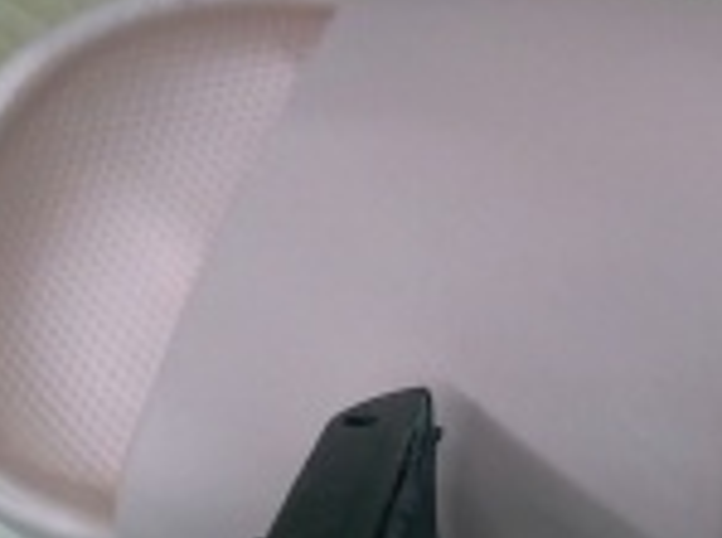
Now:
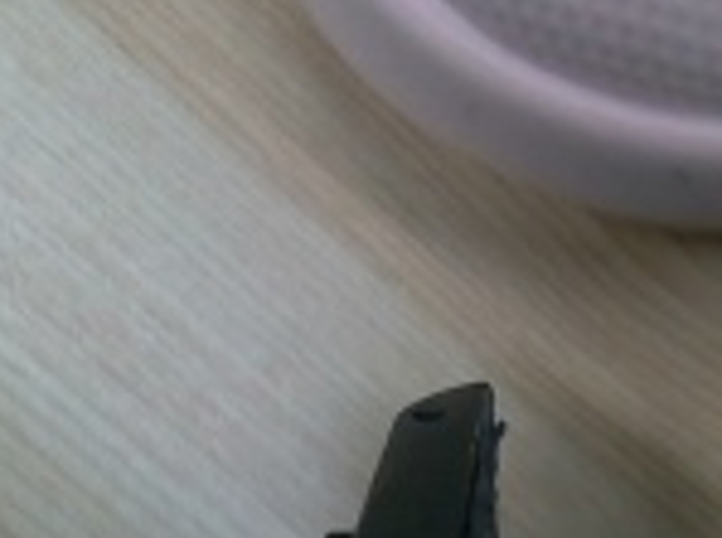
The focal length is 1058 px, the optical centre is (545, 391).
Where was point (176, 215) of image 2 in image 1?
out of view
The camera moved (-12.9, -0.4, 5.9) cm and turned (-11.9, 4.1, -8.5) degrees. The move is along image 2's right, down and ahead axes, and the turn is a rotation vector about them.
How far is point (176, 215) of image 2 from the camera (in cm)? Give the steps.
Same point in image 1: out of view, so can't triangulate
Depth ≈ 11.4 cm
